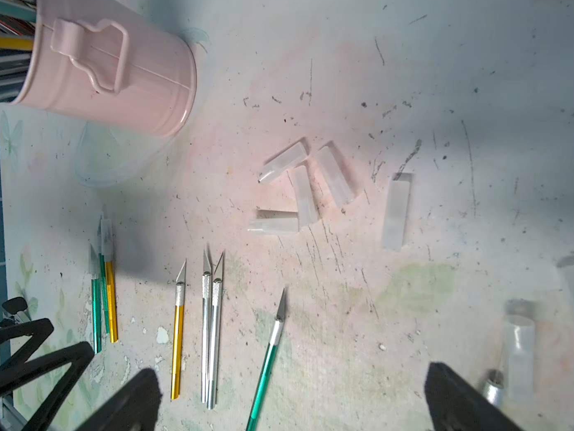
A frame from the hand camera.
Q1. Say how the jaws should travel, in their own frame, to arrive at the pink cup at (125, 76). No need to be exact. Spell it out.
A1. Left twelve centimetres; up eight centimetres; forward sixteen centimetres.

